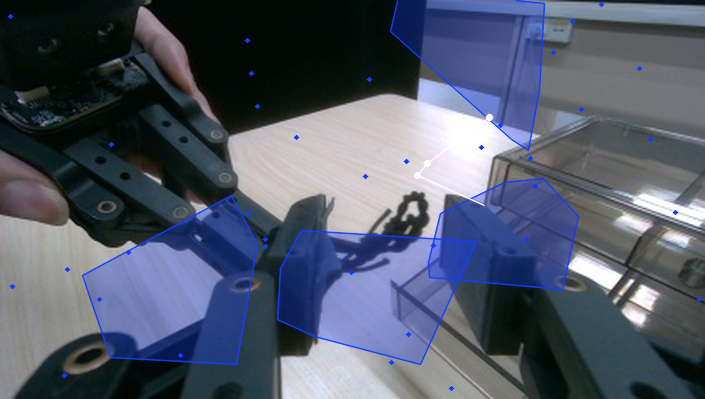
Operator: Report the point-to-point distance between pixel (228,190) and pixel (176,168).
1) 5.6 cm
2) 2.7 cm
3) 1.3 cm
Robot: 2)
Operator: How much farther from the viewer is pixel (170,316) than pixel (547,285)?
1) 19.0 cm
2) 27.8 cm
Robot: 1)
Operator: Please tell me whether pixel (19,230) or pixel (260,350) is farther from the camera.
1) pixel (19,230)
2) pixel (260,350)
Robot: 1)
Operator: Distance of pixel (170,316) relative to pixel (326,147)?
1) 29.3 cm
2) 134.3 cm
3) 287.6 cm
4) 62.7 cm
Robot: 1)
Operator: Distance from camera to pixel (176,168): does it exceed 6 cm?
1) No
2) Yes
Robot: 2)
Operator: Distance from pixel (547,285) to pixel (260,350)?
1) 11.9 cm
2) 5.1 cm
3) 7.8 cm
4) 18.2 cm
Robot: 2)
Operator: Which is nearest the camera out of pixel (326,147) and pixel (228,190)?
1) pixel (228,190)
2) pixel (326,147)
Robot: 1)
